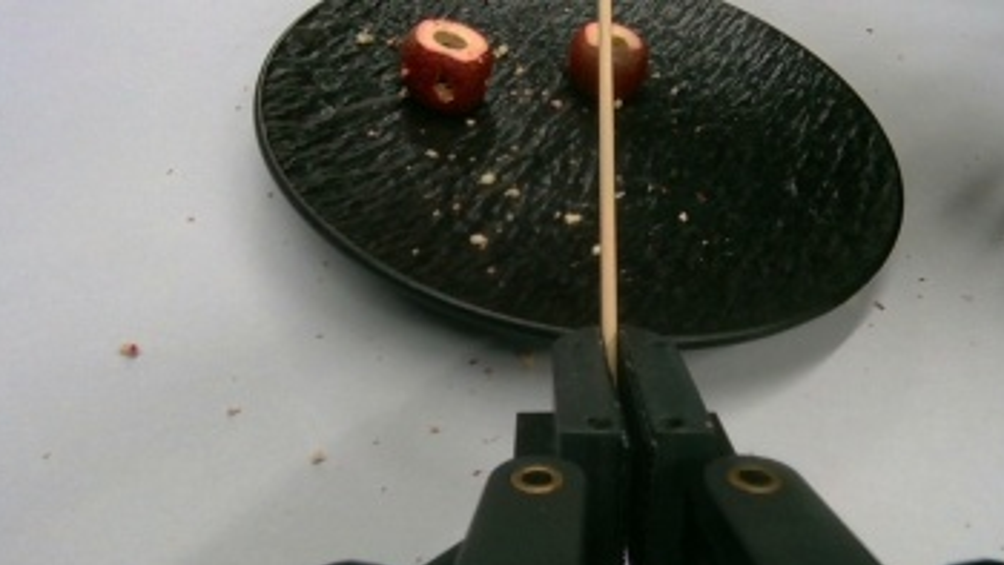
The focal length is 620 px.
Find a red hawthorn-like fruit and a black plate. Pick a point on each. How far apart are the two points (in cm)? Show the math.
Red hawthorn-like fruit: at (446, 50), depth ≈ 19.8 cm
Black plate: at (758, 173), depth ≈ 21.2 cm
Difference across the image ≈ 11.1 cm
Depth difference = 21.2 − 19.8 = 1.4 cm
Distance = √(difference across the image² + depth difference²) = √(11.1² + 1.4²) = 11.2 cm
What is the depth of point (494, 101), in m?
0.220
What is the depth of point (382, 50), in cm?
22.0
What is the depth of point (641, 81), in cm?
23.1
